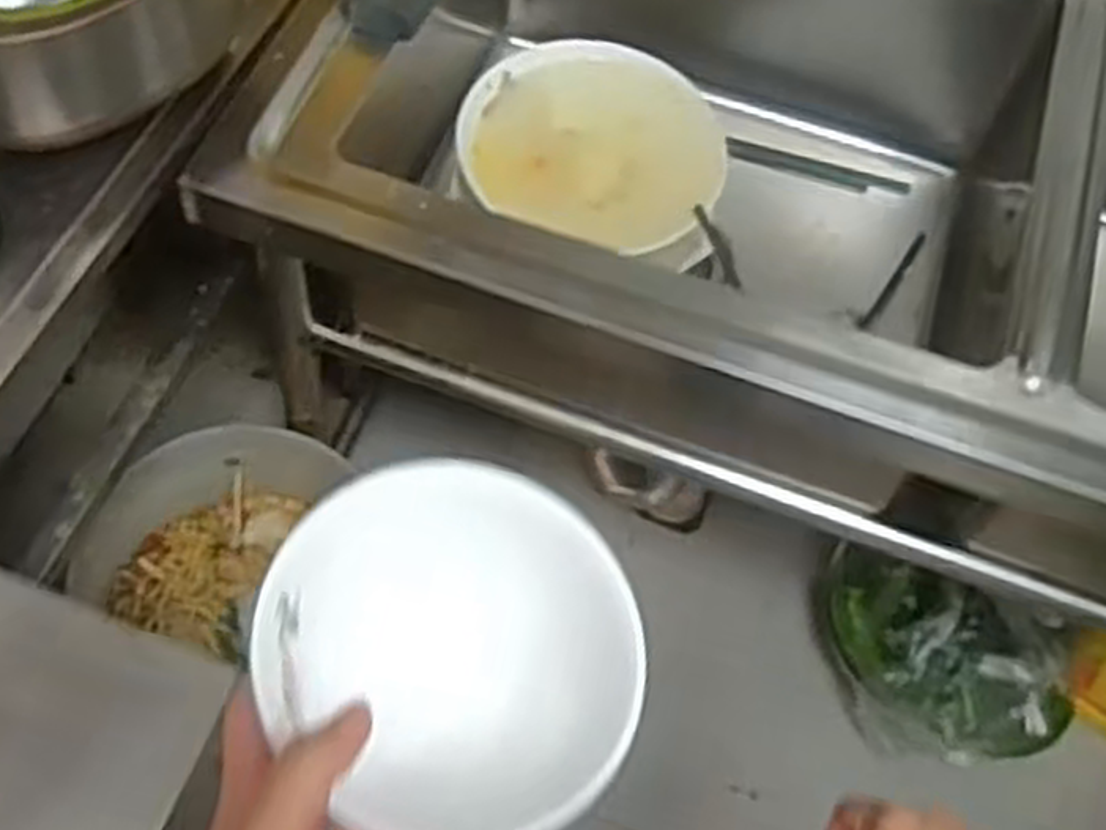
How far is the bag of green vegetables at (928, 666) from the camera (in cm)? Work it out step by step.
Endpoints: (816, 619), (1074, 714)
Real span: about 28.9 cm
Apparent span = sqrt((1074 - 816)^2 + (714 - 619)^2) = 275 px
Focal length: about 1250 px
Depth = focal length * real span / apparent span = 1250 * 28.9 / 275 = 131.4 cm
